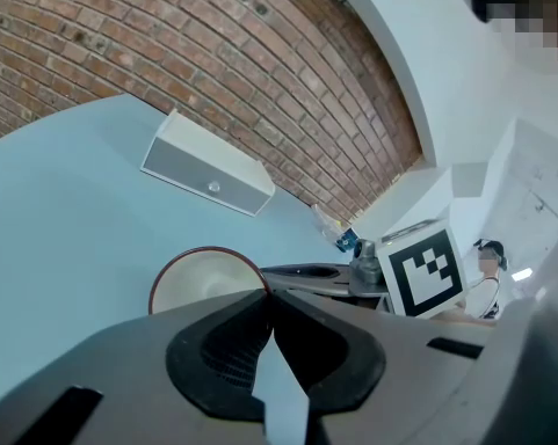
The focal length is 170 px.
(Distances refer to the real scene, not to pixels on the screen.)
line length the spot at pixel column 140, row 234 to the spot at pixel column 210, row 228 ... 0.107 meters.
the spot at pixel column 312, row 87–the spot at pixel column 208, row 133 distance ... 0.414 meters.
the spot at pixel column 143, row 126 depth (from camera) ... 0.294 meters.
